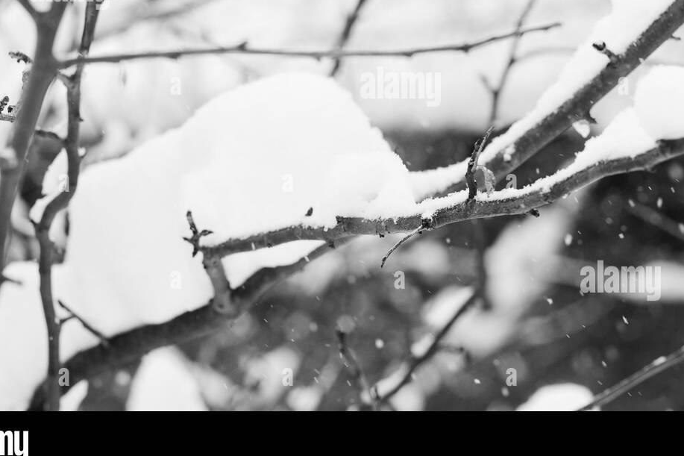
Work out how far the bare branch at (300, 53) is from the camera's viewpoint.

around 54.4 cm

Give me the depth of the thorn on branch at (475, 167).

around 50.5 cm

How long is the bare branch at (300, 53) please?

around 29.0 cm

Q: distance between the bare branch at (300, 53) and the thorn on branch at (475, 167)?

around 12.1 cm

